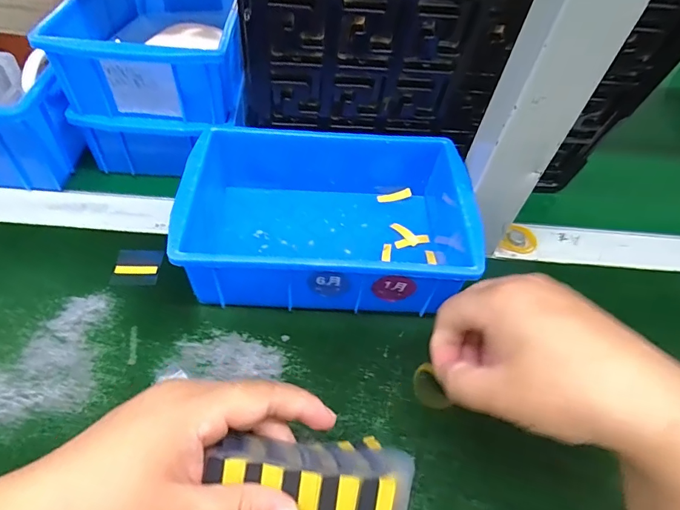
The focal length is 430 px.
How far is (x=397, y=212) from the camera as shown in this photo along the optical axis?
0.369 metres

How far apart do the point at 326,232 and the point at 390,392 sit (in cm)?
13.9

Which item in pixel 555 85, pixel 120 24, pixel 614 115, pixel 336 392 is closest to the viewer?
pixel 555 85

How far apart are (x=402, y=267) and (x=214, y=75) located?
0.638 feet

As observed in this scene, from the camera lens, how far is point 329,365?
0.287 metres

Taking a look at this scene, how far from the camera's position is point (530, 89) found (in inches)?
9.72

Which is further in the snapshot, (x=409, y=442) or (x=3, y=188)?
(x=3, y=188)

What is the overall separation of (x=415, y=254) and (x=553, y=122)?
0.132 meters

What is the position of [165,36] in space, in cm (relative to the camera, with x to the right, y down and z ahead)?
(-15.5, -19.4, 37.7)

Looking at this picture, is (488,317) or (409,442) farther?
(409,442)

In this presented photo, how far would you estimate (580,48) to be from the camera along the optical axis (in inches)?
8.82

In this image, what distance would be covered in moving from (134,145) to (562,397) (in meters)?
0.384

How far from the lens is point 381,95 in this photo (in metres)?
0.325

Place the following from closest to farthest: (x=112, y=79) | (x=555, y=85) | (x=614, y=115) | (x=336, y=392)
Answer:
(x=555, y=85), (x=336, y=392), (x=112, y=79), (x=614, y=115)

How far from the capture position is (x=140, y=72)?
306 millimetres

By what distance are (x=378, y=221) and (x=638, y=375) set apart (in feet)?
0.726

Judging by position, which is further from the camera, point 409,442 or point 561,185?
point 561,185

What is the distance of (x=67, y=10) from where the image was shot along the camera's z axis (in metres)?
0.317

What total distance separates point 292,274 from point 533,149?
0.572 ft

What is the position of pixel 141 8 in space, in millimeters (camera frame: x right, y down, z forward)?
(-203, -251, 431)

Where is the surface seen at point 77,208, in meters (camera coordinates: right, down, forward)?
(-0.217, -0.039, 0.348)

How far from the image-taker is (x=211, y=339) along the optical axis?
0.288m

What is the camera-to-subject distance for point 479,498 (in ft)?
0.802
